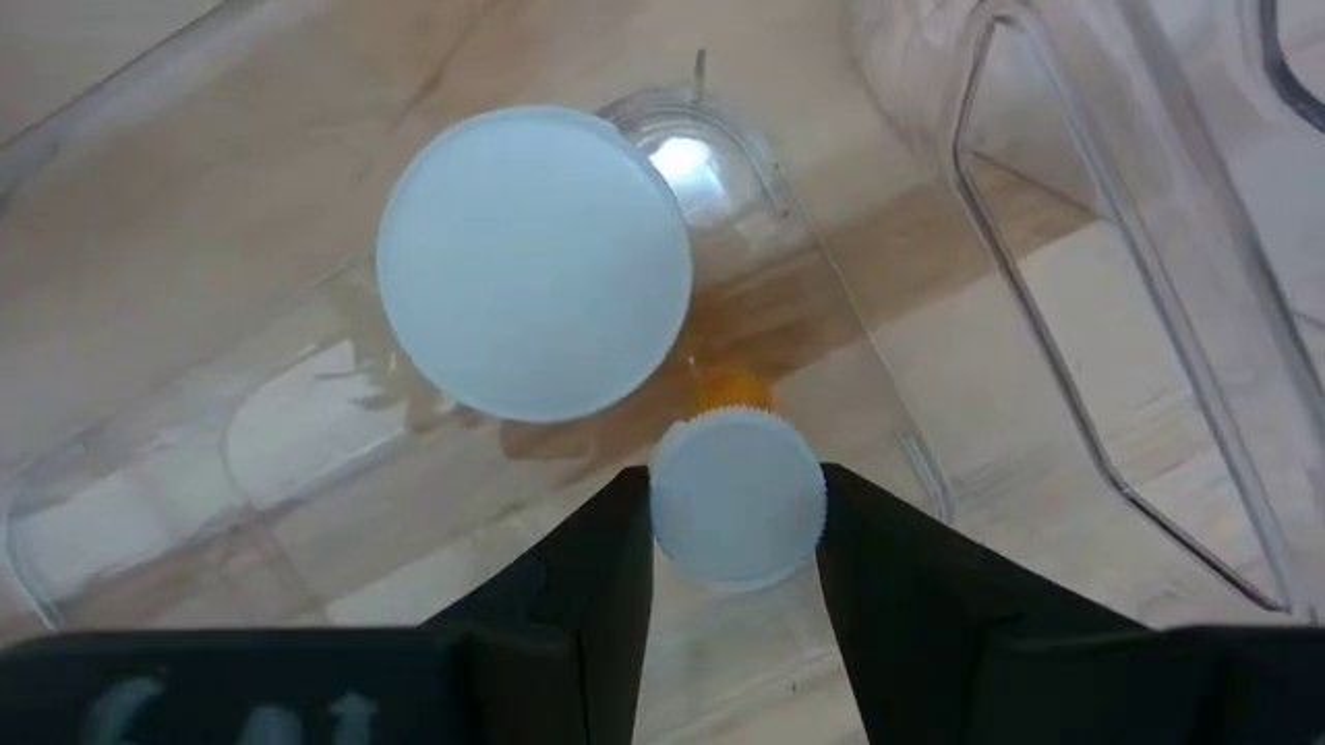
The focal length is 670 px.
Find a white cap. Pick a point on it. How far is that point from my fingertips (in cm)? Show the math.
Where the fingertips would meet: pixel (730, 496), depth: about 11.0 cm
White cap: pixel (738, 503), depth: about 9.9 cm
Ahead = object depth - fingertip depth = 9.9 - 11.0 = -1.1 cm
Right of the fingertips: about 0.0 cm
Down from the fingertips: about -0.1 cm
Straight-line distance = sqrt(ahead^2 + right^2 + down^2) = sqrt((-1.1)^2 + 0.0^2 + (-0.1)^2) = 1.1 cm
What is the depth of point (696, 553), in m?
0.099
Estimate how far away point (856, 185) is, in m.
0.161
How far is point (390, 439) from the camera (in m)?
0.174
